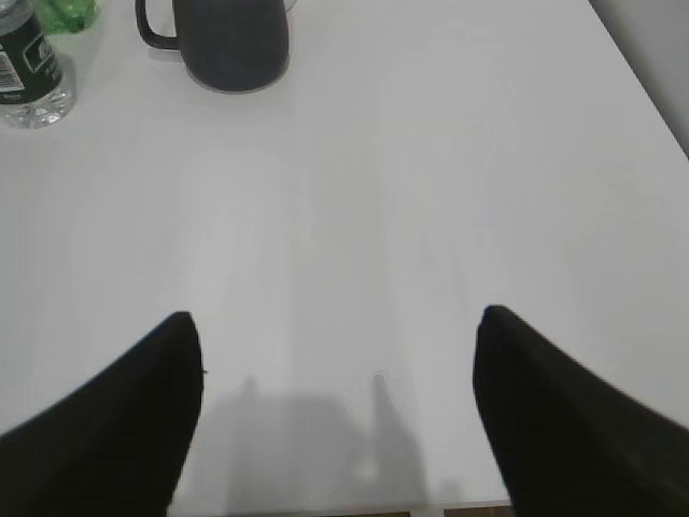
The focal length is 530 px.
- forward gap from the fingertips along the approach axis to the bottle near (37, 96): 0.29m.
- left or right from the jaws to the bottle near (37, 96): Left.
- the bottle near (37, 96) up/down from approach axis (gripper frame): 0.01m up.
